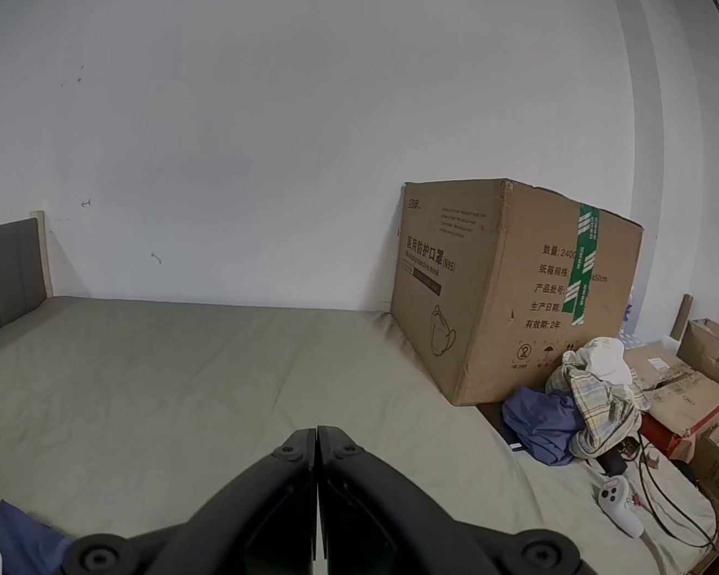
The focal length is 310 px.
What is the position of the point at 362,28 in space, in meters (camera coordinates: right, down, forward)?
(0.043, -0.971, 0.910)

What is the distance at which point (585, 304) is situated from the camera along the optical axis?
2.135 ft

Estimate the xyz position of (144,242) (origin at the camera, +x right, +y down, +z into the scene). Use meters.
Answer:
(-0.815, -0.178, 0.993)

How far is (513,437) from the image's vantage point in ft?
1.832

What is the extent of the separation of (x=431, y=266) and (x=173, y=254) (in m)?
0.918

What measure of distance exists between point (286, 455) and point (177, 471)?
459 mm

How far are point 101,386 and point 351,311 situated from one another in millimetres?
873

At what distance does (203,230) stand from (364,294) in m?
0.660

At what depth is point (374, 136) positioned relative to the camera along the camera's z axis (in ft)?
3.438

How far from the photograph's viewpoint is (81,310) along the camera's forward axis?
2.767 ft

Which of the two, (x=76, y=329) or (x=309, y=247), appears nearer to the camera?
(x=76, y=329)

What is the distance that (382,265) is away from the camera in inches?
47.18

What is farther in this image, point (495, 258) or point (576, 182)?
point (576, 182)

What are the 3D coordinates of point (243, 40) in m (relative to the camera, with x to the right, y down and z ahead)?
(-0.390, -0.911, 0.849)

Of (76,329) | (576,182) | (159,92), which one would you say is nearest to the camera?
(76,329)

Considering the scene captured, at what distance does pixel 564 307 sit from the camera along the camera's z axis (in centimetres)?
63.9

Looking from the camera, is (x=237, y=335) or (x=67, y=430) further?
(x=237, y=335)

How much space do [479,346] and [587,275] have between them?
330 millimetres

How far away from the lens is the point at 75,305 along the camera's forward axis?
86.9 centimetres

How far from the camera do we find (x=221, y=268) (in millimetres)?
1082

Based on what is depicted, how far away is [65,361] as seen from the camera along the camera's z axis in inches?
21.33

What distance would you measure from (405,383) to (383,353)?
0.156m

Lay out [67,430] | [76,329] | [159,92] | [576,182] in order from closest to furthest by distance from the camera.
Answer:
[67,430]
[76,329]
[159,92]
[576,182]
